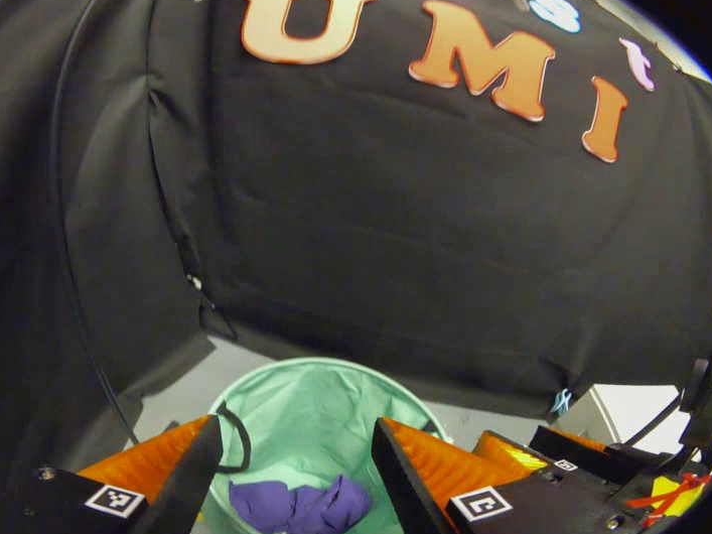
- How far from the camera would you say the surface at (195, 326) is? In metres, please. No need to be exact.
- 1.02 m.
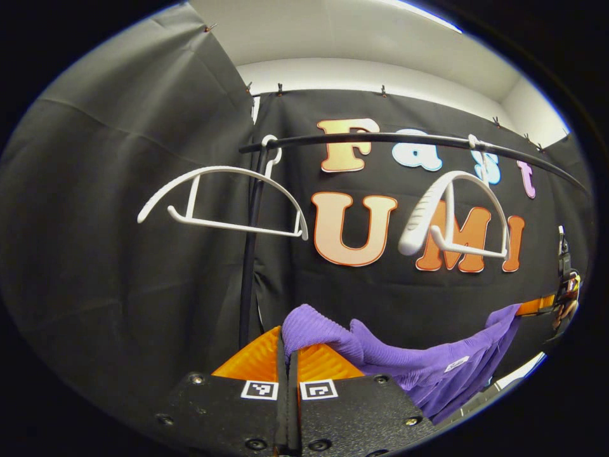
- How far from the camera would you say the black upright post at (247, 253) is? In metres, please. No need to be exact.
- 0.33 m.
